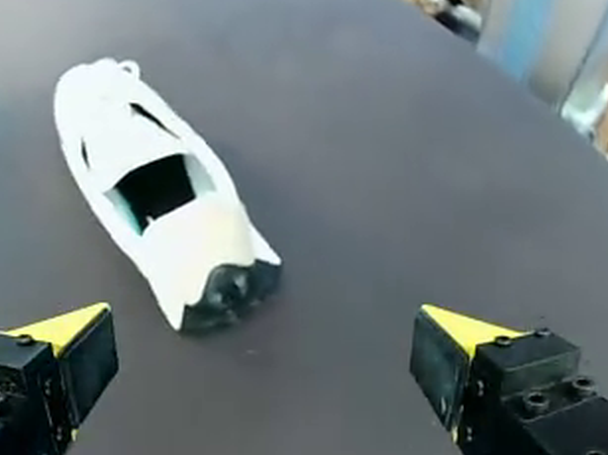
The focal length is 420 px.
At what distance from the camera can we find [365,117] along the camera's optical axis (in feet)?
1.29

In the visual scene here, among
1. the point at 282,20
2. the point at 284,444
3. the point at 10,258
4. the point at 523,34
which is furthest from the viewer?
the point at 523,34

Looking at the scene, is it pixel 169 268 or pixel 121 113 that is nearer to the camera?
pixel 169 268

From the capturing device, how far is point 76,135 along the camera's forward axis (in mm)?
284

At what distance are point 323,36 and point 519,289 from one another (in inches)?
13.54

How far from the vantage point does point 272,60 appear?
16.97 inches

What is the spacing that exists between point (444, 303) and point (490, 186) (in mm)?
121

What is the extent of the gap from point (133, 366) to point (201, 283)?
113 mm

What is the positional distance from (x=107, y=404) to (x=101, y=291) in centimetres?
9.4

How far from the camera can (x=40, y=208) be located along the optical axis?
345mm

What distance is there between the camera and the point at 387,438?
265 millimetres

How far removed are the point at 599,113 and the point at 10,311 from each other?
143.3 cm

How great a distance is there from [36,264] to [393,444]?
325mm

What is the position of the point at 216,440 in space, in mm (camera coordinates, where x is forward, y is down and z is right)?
(264, 152, -56)

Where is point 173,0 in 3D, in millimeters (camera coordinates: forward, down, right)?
(493, -307, -178)

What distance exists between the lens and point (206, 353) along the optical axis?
294mm

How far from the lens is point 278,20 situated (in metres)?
0.46

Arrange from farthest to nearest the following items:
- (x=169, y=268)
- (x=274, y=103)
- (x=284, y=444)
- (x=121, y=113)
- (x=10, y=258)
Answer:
(x=274, y=103)
(x=10, y=258)
(x=121, y=113)
(x=284, y=444)
(x=169, y=268)

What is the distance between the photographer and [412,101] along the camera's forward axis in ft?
1.32

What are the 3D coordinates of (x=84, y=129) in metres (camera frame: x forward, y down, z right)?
(0.281, -0.070, -0.167)

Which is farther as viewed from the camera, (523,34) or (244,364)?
(523,34)

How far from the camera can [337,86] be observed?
0.41 m
